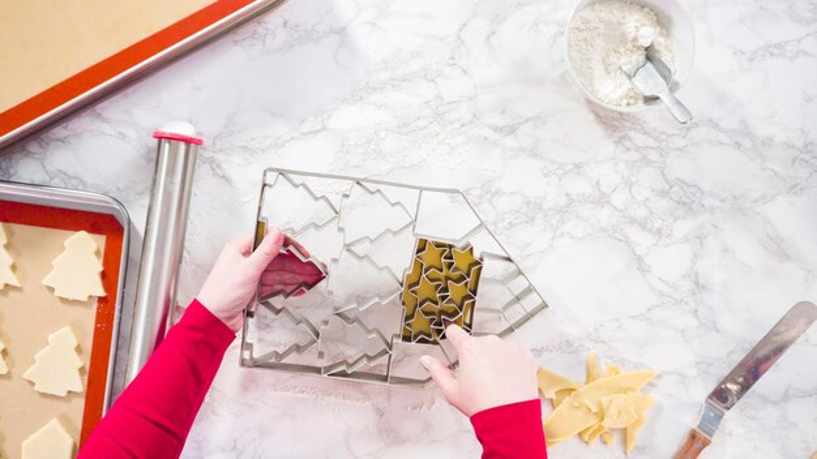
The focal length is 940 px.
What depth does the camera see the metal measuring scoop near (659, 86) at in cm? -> 111
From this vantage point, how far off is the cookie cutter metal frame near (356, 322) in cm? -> 108
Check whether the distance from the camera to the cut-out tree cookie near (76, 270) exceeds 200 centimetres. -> nope
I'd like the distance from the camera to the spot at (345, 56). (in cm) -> 115
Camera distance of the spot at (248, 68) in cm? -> 114
